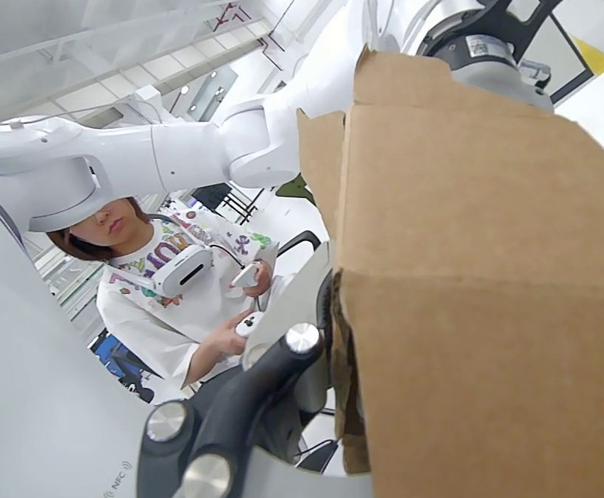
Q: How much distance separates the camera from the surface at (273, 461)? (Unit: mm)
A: Its depth is about 64 mm.
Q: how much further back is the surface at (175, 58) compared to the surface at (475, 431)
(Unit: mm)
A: by 6070 mm
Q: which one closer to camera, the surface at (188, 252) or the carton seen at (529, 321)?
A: The carton seen at (529, 321) is nearer the lens.
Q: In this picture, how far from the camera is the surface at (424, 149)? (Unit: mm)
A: It's about 96 mm away.
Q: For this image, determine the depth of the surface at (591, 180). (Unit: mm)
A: Somewhere near 81 mm.
